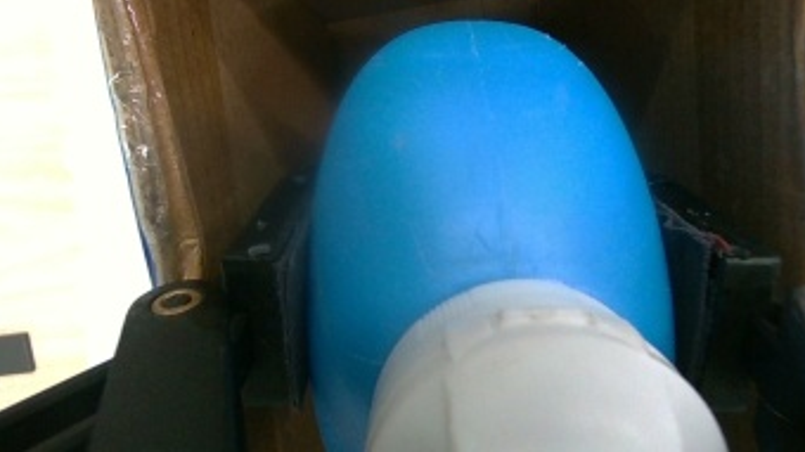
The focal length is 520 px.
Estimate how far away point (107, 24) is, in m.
0.069
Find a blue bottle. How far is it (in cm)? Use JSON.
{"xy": [481, 185], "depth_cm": 7.2}
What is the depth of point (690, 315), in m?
0.078
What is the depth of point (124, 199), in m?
0.253
